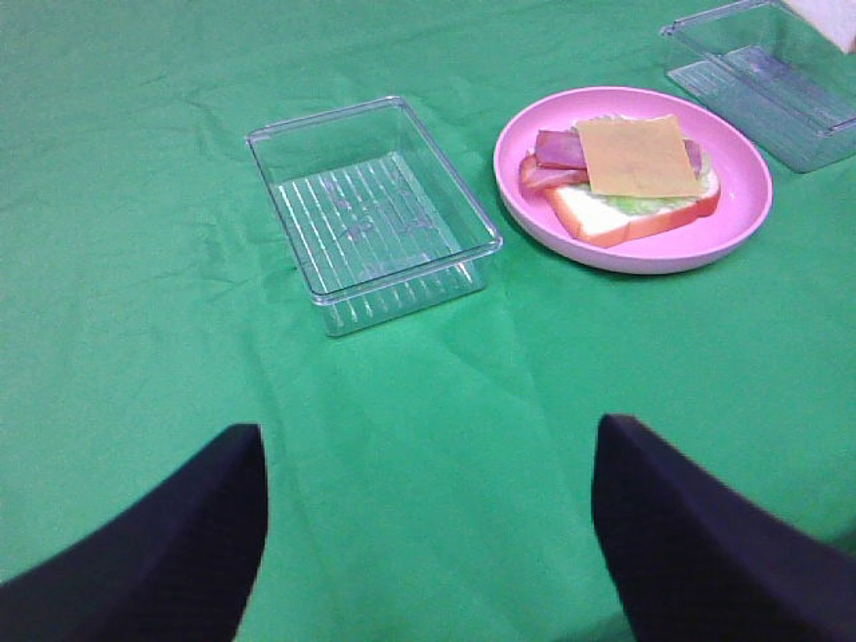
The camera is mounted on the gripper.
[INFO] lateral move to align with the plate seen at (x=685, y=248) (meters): 0.20 right
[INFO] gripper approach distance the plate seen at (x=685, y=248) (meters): 0.37
